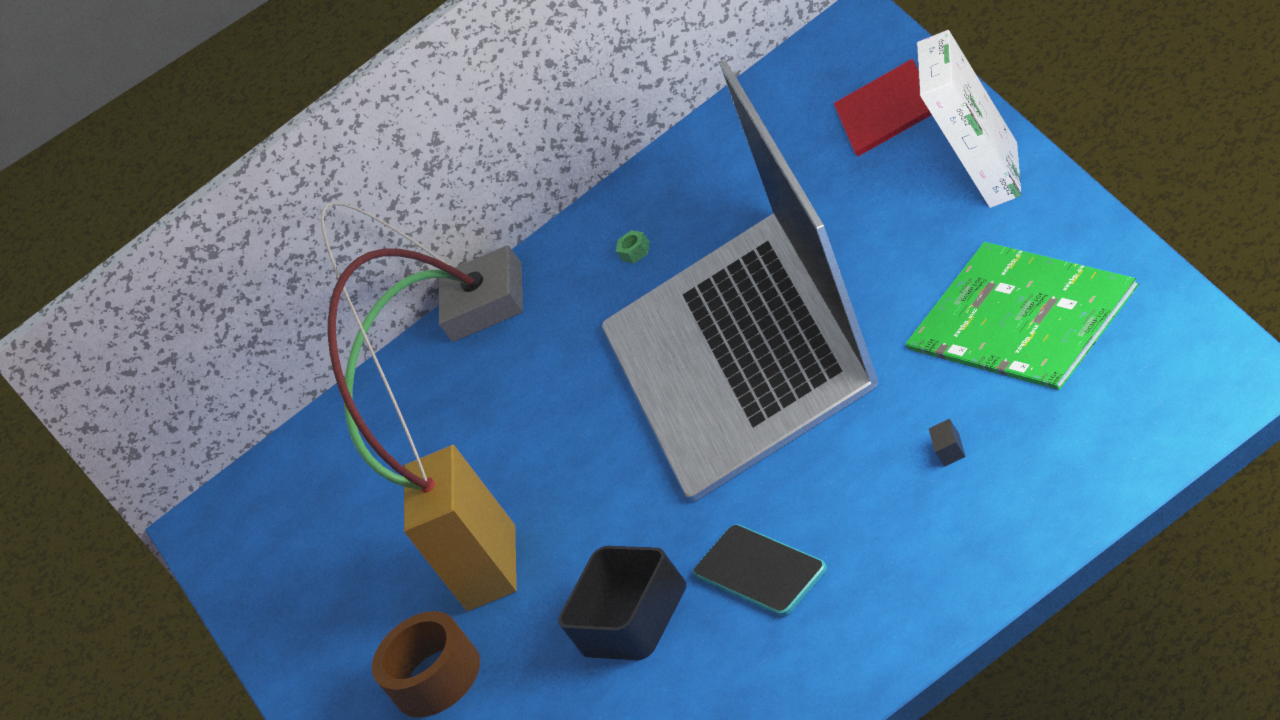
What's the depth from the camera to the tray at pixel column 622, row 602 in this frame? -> 4.60 metres
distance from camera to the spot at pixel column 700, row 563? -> 4.57 metres
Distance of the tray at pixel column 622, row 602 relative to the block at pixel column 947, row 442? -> 0.38 metres
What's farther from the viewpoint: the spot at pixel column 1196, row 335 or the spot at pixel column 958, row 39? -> the spot at pixel column 958, row 39
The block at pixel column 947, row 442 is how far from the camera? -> 4.49 metres
